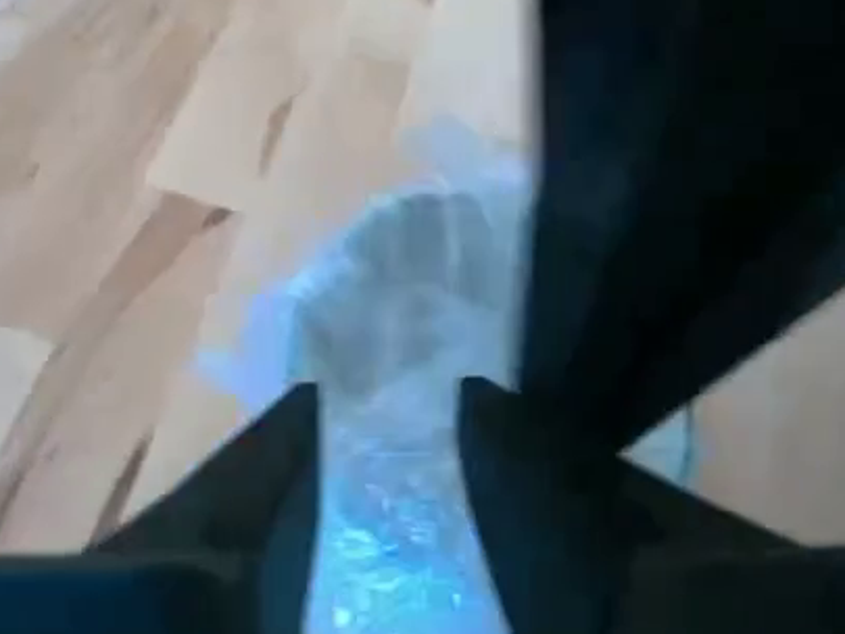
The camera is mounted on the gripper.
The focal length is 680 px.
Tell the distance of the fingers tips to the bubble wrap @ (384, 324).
Approx. 13.9 cm
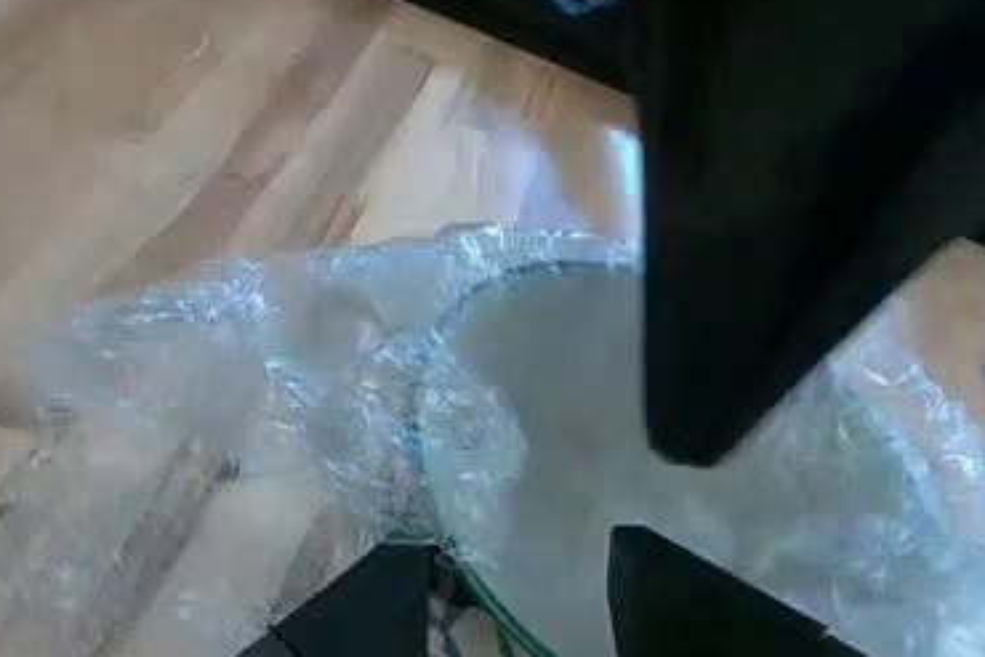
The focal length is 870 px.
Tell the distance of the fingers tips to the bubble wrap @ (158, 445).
Approx. 14.2 cm
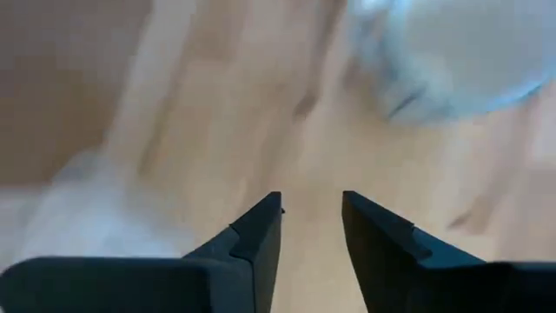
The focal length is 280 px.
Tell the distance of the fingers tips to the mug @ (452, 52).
Approx. 22.6 cm
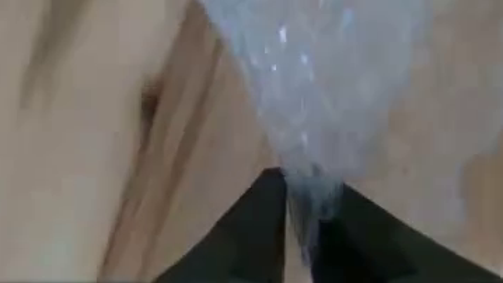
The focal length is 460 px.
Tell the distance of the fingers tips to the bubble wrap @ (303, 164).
Approx. 0.8 cm
